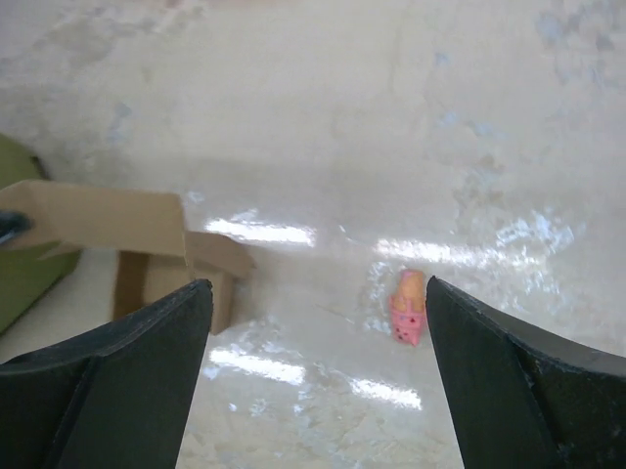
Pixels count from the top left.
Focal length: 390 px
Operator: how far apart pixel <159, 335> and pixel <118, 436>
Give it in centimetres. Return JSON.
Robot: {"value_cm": 2.6}
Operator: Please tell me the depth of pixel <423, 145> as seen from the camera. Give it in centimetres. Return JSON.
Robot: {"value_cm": 41.2}
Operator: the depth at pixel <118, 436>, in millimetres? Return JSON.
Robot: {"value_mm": 81}
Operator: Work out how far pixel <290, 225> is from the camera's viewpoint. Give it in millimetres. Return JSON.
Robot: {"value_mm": 441}
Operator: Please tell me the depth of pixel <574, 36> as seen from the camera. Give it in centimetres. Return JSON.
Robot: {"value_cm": 38.5}
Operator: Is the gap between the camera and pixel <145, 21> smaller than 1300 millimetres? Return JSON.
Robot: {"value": true}
